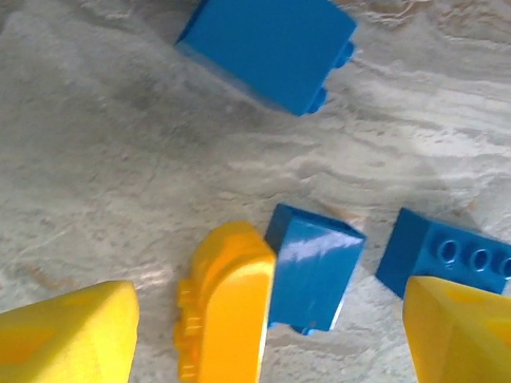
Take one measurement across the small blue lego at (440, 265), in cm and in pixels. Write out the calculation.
Actual size ≈ 5.0 cm
Edge pixels: (387, 247), (504, 287)
Apparent size = √((504 − 387)² + (287 − 247)²) = 124 px
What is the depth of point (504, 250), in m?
0.164
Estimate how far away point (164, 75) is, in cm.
13.4
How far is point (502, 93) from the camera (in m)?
0.174
